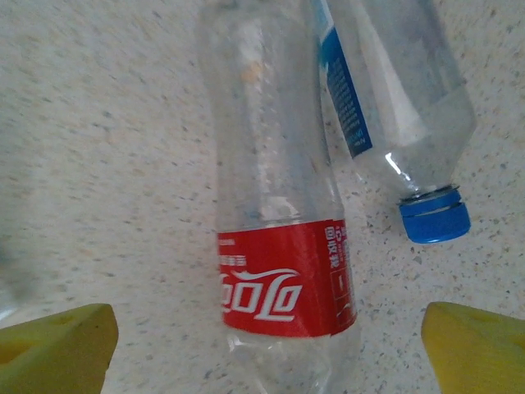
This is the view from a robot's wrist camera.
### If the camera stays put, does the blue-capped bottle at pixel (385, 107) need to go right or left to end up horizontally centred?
left

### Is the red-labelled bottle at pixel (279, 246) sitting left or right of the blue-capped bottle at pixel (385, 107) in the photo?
left

